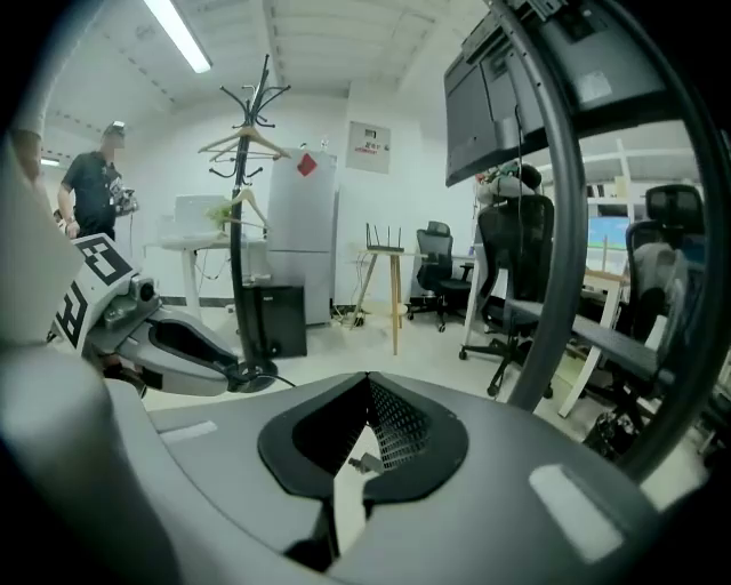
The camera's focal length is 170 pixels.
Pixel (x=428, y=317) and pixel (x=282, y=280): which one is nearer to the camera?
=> pixel (x=282, y=280)
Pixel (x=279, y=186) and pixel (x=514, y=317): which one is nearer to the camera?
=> pixel (x=514, y=317)
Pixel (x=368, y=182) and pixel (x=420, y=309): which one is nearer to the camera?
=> pixel (x=368, y=182)
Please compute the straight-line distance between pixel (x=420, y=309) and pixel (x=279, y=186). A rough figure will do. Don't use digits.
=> one hundred ninety-two centimetres
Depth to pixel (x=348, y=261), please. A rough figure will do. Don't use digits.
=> one hundred seventy-five centimetres
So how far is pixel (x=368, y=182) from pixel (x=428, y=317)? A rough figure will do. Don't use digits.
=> one hundred sixty-two centimetres
